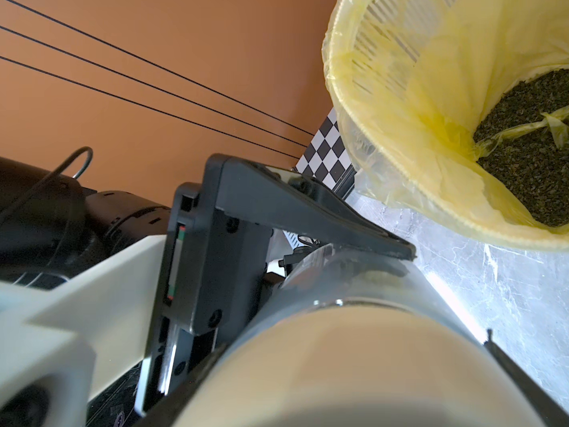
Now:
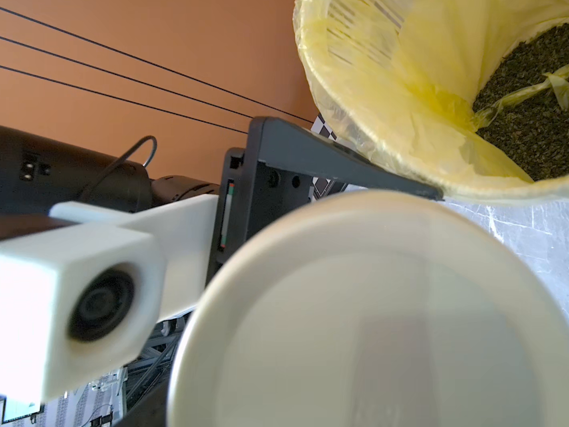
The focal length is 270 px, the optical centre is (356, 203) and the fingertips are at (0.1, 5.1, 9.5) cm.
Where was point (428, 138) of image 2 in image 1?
[451, 179]
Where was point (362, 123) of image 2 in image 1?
[394, 162]
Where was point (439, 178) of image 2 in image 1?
[470, 222]
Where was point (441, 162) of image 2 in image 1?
[471, 207]
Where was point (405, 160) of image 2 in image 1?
[438, 203]
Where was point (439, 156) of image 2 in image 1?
[466, 200]
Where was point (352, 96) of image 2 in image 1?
[381, 133]
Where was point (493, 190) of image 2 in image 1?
[523, 239]
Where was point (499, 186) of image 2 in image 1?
[526, 237]
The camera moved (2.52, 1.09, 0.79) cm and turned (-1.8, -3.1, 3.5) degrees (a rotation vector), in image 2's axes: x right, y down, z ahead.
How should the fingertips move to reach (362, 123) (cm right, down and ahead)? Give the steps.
Same point in image 1: (394, 162)
Lens distortion: small
Corrected for the turn = (394, 162) rotated by (1.8, 3.1, -3.5) degrees = (406, 150)
Parallax in x = 406 − 362 = 44 px
Pixels from centre = 406 − 356 = 50 px
Depth = (focal length × move right − pixels from centre × move ahead) / parallax = (270 × 2.52 − 50 × 0.79) / 44 = (680.4 − 39.5) / 44 = 640.9 / 44 = 14.6 cm
Right of the camera ≈ 0.3 cm
Down from the camera ≈ -4.0 cm
From the fingertips = (right, down, depth) − fingertips = (0.3, -4.0, 14.6) − (0.1, 5.1, 9.5) = (0.2, -9.1, 5.1) cm
Between the fingers? no
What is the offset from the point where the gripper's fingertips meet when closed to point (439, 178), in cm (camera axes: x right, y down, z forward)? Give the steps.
Same point in image 1: (470, 222)
Lens distortion: small
Corrected for the turn = (470, 222) rotated by (1.8, 3.1, -3.5) degrees = (488, 206)
Parallax in x = 488 − 439 = 49 px
Pixels from centre = 488 − 356 = 132 px
Depth = (focal length × move right − pixels from centre × move ahead) / parallax = (270 × 2.52 − 132 × 0.79) / 49 = (680.4 − 104.28) / 49 = 576.12 / 49 = 11.8 cm
Right of the camera = (x − centre x) × depth / focal length = (439 − 356) × 11.8 / 270 = 3.6 cm
Down from the camera = (y − centre y) × depth / focal length = (178 − 203) × 11.8 / 270 = -1.1 cm
From the fingertips = (right, down, depth) − fingertips = (3.6, -1.1, 11.8) − (0.1, 5.1, 9.5) = (3.5, -6.2, 2.3) cm
Between the fingers? no
